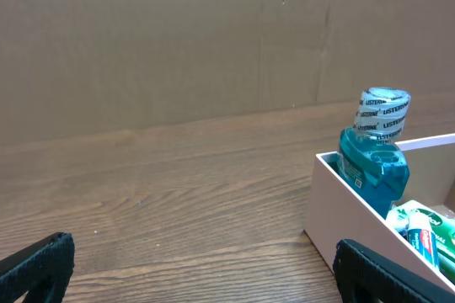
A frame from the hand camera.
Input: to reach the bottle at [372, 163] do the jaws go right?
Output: yep
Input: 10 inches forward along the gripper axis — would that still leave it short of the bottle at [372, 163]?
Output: nope
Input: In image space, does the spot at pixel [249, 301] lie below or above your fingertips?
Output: below
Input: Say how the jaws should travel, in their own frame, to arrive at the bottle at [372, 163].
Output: 5.0 inches to the right, 1.0 inches down, 4.3 inches forward
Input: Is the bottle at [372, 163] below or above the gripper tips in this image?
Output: above
